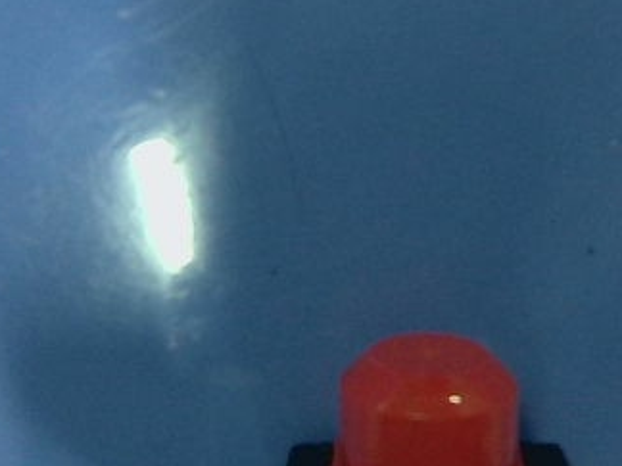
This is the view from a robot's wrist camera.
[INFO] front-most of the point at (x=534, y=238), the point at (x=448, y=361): the point at (x=448, y=361)
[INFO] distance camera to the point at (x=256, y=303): 15 centimeters
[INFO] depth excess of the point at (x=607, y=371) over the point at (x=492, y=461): 3 centimeters
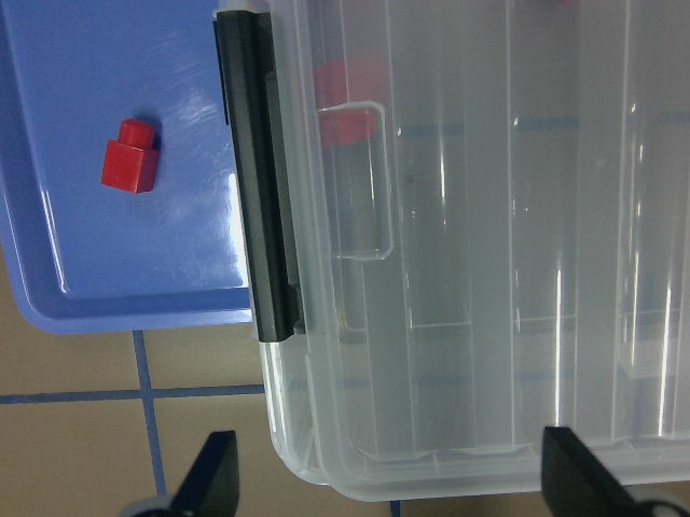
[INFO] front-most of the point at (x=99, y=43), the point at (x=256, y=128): the point at (x=256, y=128)
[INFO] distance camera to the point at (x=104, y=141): 43 centimeters
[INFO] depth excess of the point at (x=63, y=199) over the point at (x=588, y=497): 33 centimeters
